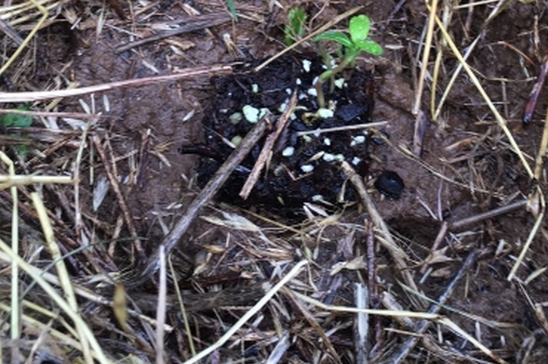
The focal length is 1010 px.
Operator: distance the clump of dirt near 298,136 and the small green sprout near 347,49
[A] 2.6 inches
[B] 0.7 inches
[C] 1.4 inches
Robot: [C] 1.4 inches
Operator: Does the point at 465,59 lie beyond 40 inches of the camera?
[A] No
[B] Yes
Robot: [A] No
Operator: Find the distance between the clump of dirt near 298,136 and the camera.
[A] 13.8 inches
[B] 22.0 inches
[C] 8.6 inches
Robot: [A] 13.8 inches
